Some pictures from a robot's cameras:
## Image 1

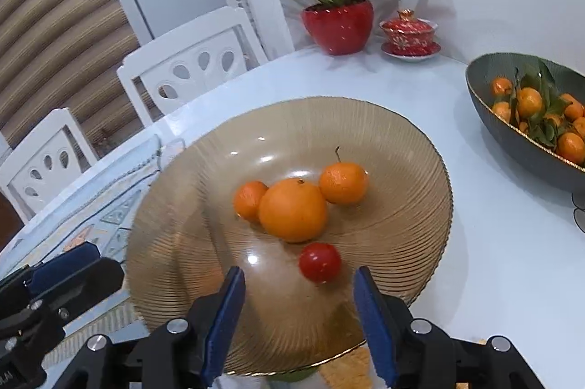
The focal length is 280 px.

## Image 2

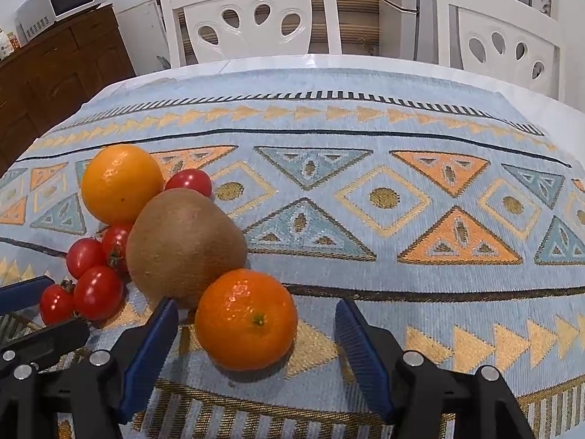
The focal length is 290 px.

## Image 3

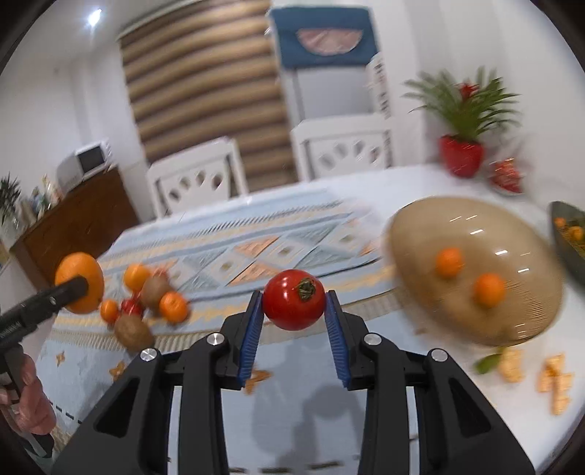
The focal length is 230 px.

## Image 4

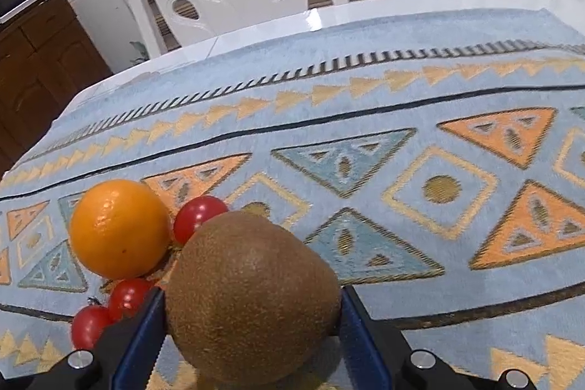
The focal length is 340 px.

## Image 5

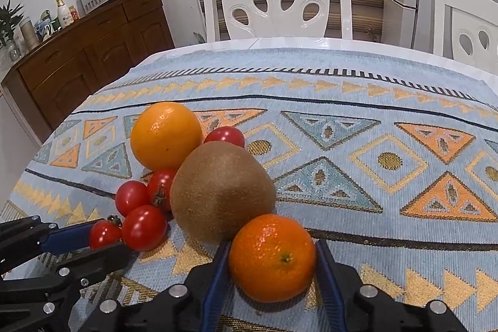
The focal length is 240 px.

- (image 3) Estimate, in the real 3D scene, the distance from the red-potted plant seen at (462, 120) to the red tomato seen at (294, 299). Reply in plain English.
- The distance is about 0.671m.
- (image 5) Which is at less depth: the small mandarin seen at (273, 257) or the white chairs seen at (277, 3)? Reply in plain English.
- Going with the small mandarin.
